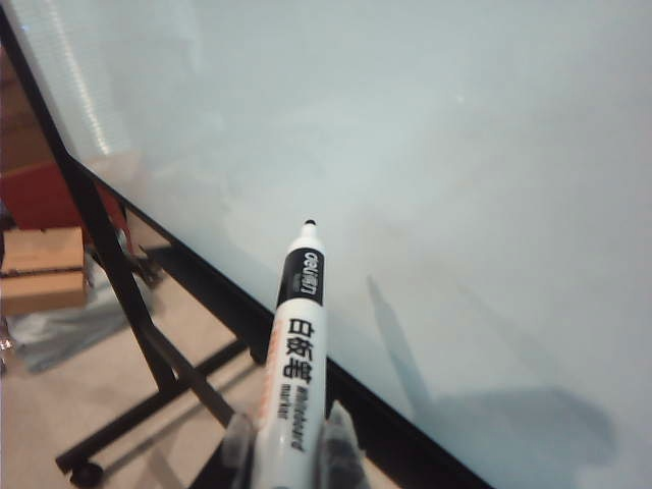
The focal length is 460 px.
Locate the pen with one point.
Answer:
(292, 340)

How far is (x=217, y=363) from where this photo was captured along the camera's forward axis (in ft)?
5.05
